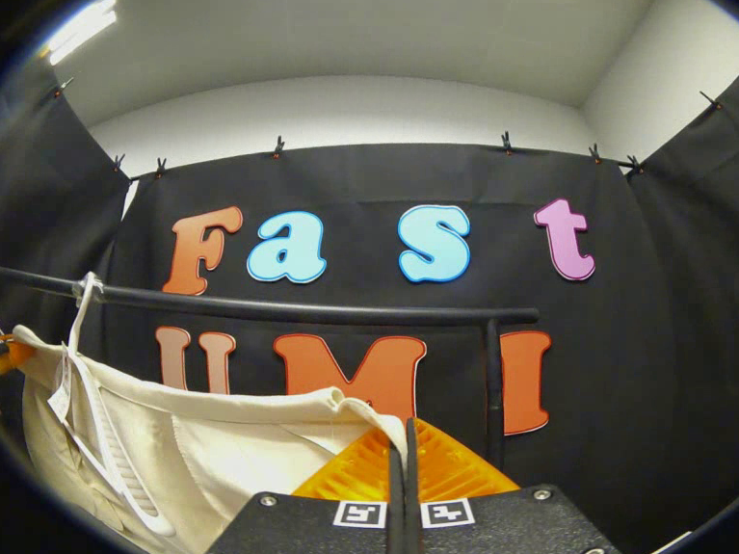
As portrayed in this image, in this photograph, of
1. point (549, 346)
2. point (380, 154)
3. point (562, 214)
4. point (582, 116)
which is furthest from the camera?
point (582, 116)

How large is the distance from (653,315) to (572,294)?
0.35 metres

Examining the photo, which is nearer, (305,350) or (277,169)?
(305,350)

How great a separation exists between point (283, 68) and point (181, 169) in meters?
1.21

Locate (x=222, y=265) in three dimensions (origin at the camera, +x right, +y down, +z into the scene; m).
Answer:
(-0.469, -0.039, 0.902)

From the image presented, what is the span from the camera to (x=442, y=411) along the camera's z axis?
672 millimetres

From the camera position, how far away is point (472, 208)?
881mm

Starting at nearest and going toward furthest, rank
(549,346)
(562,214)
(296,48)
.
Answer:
(549,346) → (562,214) → (296,48)

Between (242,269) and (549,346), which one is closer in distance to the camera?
(549,346)

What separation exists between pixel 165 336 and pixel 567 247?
1.31 meters

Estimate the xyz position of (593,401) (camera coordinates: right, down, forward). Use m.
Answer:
(0.609, 0.399, 0.621)

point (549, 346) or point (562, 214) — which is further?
point (562, 214)

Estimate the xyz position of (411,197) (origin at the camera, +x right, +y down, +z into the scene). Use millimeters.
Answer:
(128, -277, 919)

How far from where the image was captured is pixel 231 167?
106.5 cm

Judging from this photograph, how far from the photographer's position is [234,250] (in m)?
0.92

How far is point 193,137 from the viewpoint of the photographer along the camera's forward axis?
148.9 centimetres

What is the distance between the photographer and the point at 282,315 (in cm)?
26.0

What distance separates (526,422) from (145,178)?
1.81 meters

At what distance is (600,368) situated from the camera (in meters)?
0.65

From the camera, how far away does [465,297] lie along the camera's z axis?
0.78m

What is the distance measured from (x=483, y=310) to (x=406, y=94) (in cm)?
194.0

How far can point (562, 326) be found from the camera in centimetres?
71.0

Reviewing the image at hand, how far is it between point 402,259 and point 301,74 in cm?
187.7
